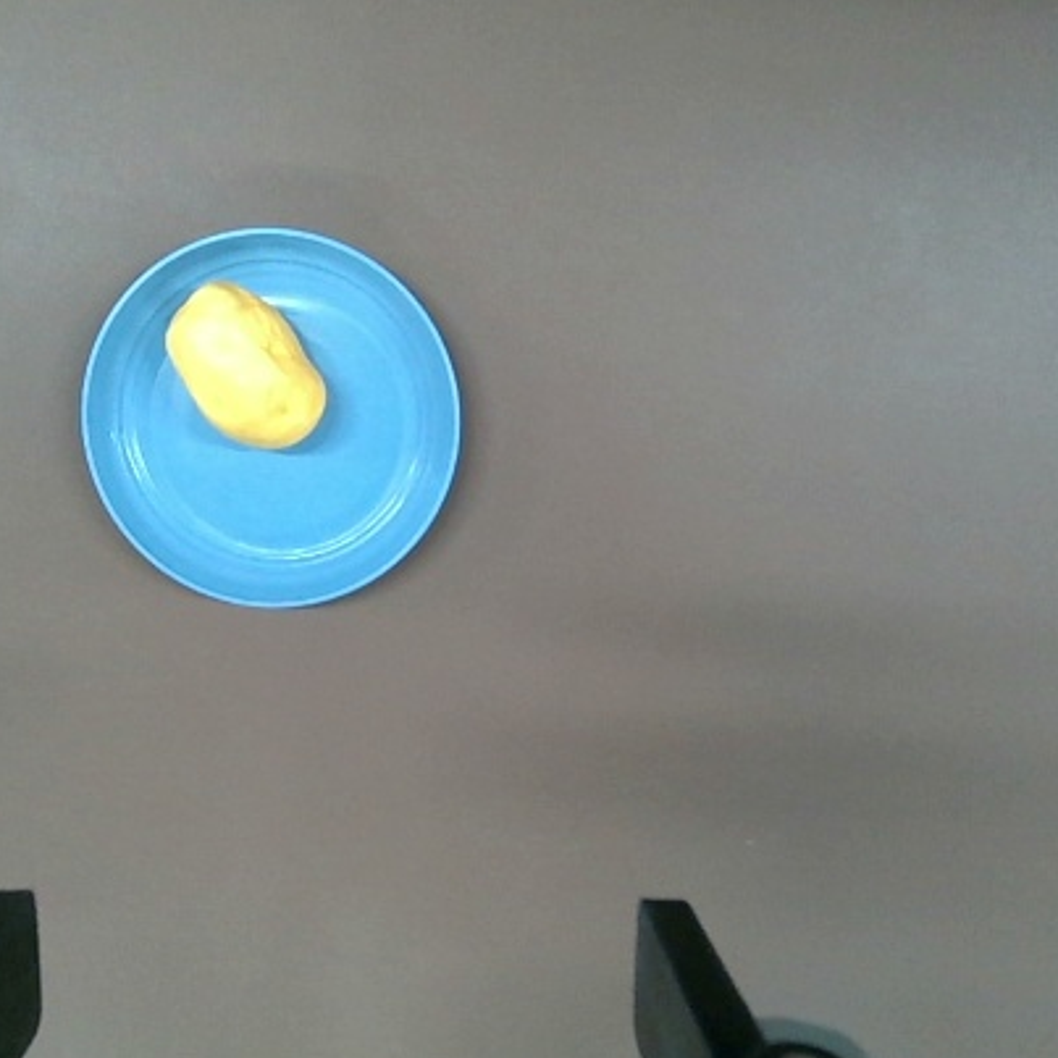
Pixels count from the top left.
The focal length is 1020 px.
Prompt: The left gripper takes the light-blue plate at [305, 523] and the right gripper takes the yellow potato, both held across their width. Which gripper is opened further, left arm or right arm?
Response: left arm

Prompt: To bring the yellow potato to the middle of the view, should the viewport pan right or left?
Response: left

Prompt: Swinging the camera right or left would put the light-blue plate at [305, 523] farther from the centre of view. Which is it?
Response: right

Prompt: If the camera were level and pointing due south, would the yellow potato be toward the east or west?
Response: east

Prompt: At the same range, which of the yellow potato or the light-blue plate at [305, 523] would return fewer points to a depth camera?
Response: the yellow potato

